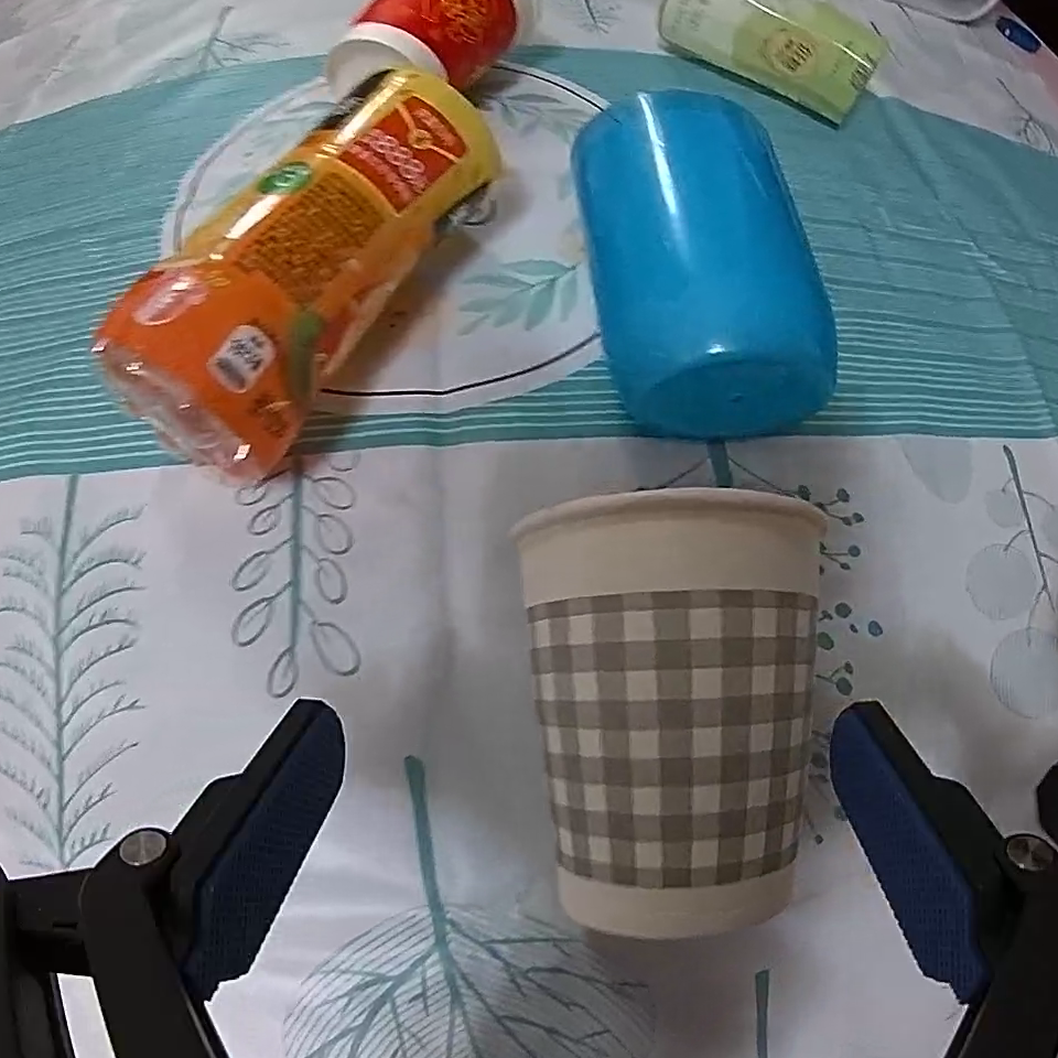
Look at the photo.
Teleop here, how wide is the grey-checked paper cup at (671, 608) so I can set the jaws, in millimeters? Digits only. 54
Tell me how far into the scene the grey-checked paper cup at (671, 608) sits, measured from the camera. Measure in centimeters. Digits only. 11.9
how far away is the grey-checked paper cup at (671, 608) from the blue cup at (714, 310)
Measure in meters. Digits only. 0.083
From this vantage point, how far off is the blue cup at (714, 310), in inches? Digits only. 6.3
